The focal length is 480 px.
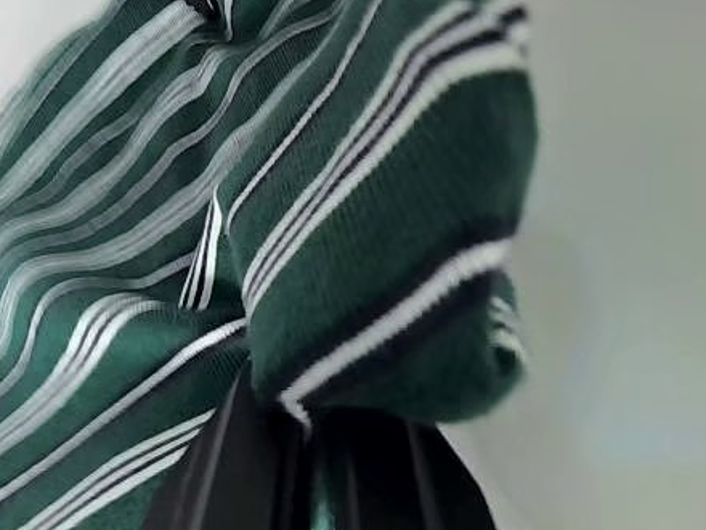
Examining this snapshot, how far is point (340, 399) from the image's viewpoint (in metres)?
0.062

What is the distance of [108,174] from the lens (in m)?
0.175

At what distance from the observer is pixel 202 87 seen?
15.9cm

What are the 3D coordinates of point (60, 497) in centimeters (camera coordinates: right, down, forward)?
(-6.4, 5.0, 9.8)

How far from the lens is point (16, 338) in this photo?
14.0 cm

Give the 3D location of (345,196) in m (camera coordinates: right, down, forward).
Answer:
(-0.001, -0.009, 0.070)

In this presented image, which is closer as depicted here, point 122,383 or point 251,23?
point 122,383

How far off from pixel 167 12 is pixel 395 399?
17.5cm

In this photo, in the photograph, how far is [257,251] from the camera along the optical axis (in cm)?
7.6

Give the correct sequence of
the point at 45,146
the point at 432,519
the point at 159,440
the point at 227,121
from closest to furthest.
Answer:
the point at 432,519 < the point at 159,440 < the point at 227,121 < the point at 45,146

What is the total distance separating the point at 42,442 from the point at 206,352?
5.3 cm

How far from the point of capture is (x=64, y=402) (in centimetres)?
11.1

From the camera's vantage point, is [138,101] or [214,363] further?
[138,101]

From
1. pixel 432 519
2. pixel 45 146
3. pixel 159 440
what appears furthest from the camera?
pixel 45 146

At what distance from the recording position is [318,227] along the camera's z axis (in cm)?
6.9

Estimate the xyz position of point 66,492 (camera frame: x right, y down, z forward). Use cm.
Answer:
(-6.2, 4.9, 9.8)

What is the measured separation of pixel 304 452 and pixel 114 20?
0.195 m

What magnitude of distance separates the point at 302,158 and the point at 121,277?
0.089 metres

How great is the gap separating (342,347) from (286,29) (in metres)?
0.118

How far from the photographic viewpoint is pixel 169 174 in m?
0.155

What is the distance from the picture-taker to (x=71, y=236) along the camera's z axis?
0.549 ft

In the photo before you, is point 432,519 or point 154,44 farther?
point 154,44

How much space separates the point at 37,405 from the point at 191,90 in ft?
0.346
